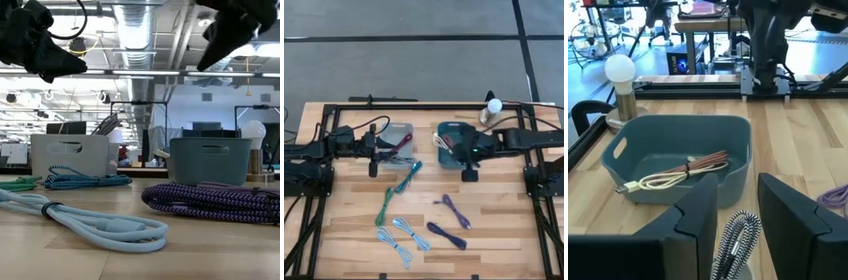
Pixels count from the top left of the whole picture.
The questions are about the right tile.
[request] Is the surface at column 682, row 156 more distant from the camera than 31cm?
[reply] yes
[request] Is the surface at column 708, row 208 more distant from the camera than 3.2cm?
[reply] yes
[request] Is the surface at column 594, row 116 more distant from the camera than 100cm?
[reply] no
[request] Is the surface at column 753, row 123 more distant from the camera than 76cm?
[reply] no
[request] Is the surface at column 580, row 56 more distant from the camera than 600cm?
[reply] no
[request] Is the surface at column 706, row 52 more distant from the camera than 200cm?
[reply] yes
